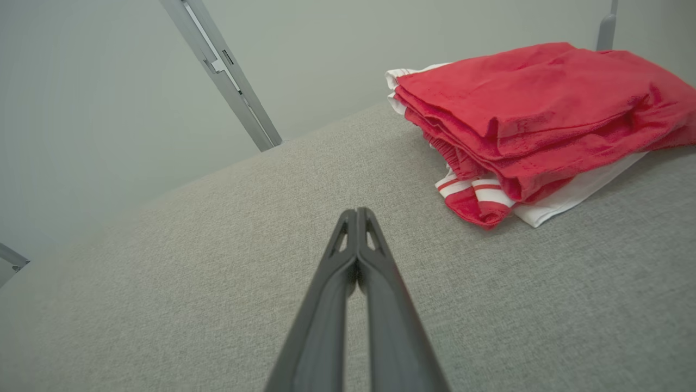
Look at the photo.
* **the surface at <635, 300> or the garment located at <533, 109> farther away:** The garment located at <533, 109>.
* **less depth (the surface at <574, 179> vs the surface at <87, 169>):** The surface at <574, 179>.
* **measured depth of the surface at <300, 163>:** 13.8in.
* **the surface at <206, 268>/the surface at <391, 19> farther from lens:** The surface at <391, 19>.
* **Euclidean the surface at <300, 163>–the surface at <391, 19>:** 19.5in.
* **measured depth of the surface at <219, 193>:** 14.5in.
